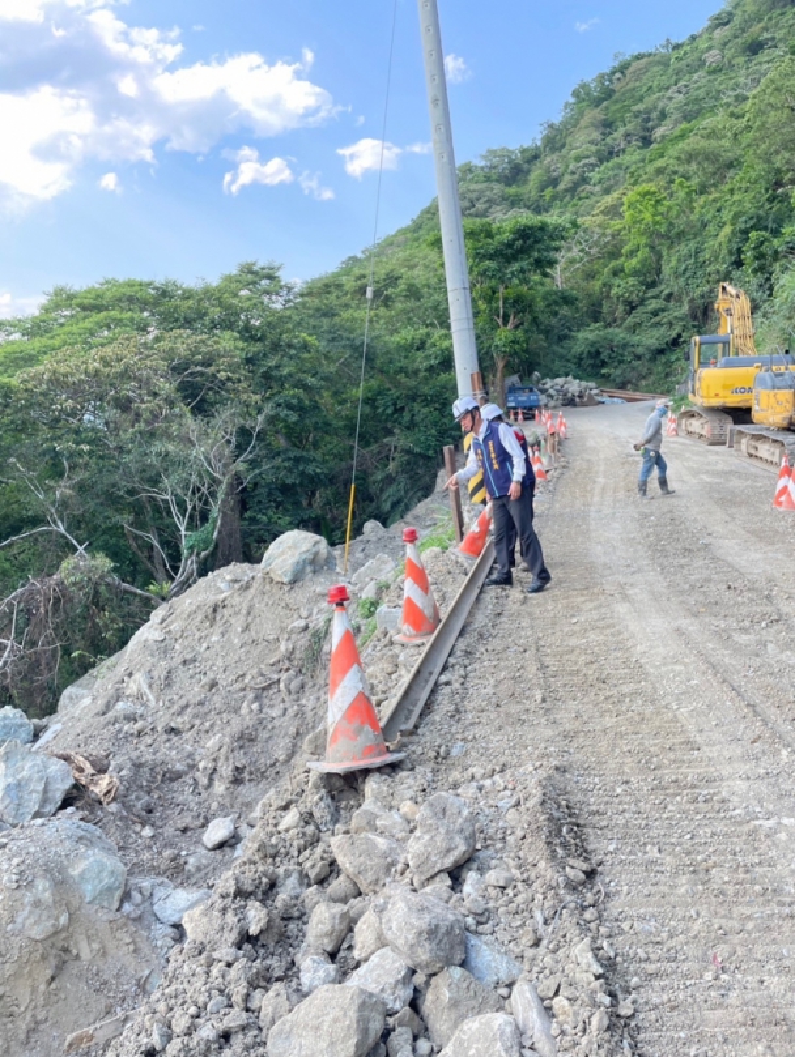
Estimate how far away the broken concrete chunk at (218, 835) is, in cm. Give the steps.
Edges: (202, 834), (235, 834)
Real size ≈ 20.3 cm
Apparent size = 235 - 202 = 33 px
Focal length ≈ 790 px
Distance = focal length · real size / apparent size = 790 · 20.3 / 33 = 486.0 cm
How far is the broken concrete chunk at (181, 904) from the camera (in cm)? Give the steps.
Edges: (153, 902), (204, 902)
Real size ≈ 26.0 cm
Apparent size = 204 - 153 = 51 px
Distance = focal length · real size / apparent size = 790 · 26.0 / 51 = 402.7 cm
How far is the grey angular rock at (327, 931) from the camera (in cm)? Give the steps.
Edges: (327, 901), (328, 954)
Real size ≈ 20.6 cm
Apparent size = √((328 - 327)² + (954 - 901)²) = 53 px
Distance = focal length · real size / apparent size = 790 · 20.6 / 53 = 307.1 cm
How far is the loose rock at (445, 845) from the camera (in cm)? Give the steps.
Edges: (437, 792), (436, 874)
Real size ≈ 33.6 cm
Apparent size = √((437 - 436)² + (874 - 792)²) = 82 px
Distance = focal length · real size / apparent size = 790 · 33.6 / 82 = 323.7 cm
